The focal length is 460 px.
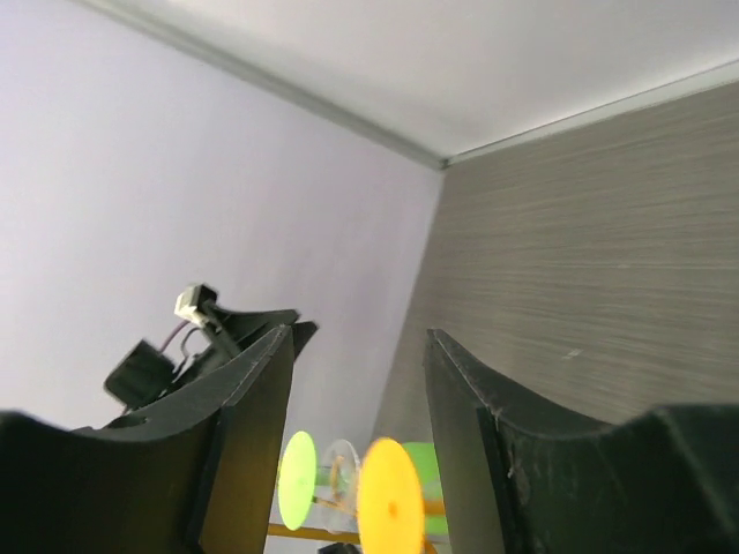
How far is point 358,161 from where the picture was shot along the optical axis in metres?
0.960

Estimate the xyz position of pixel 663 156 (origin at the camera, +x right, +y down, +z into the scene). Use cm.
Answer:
(35.9, -15.1, 53.7)

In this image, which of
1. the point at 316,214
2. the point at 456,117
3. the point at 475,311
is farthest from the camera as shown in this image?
the point at 316,214

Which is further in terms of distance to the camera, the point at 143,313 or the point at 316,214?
the point at 316,214

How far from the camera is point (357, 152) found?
95.7 cm

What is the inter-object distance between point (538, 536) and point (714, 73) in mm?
651

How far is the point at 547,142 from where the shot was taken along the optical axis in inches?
28.48

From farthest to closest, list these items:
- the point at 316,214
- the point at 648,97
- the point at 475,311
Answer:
the point at 316,214
the point at 475,311
the point at 648,97

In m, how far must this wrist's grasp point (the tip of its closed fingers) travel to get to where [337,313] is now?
0.816

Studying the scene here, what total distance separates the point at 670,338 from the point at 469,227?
0.426 metres

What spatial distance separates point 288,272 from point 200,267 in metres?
0.168

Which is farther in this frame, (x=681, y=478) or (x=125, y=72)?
(x=125, y=72)

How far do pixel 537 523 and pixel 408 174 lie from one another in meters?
0.991

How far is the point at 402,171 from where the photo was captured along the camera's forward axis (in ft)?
3.291

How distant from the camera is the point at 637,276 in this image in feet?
1.711

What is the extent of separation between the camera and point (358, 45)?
693 mm

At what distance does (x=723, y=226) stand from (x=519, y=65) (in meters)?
0.335

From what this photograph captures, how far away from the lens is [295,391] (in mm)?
935

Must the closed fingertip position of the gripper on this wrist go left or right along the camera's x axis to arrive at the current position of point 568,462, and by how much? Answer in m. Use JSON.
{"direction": "right", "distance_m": 0.024}

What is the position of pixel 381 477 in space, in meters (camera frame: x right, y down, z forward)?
(0.011, 0.113, 0.261)

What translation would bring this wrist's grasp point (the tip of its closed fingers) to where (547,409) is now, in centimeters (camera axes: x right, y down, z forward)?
(3.5, 0.5, -7.0)

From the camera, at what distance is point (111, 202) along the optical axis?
2.550 ft

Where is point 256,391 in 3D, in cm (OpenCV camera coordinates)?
(-2.4, 2.4, 10.1)

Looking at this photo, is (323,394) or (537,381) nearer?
(537,381)

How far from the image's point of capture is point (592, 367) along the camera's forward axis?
53.9cm

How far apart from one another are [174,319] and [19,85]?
0.447 meters

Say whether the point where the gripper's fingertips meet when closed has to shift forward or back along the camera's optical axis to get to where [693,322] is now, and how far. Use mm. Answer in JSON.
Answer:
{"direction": "forward", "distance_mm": 305}
